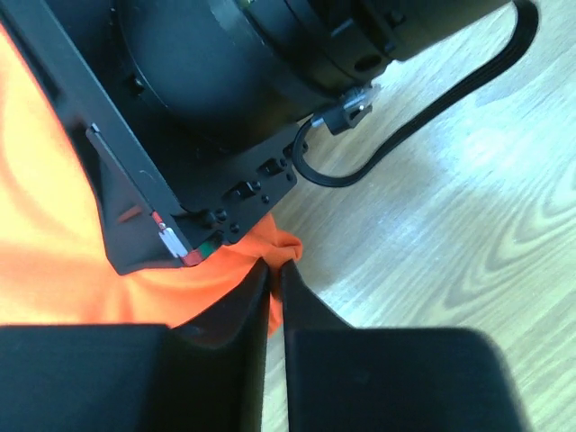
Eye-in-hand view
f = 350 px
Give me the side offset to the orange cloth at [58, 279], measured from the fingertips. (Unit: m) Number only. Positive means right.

-0.110

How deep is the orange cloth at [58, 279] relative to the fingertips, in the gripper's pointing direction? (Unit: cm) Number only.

0.8

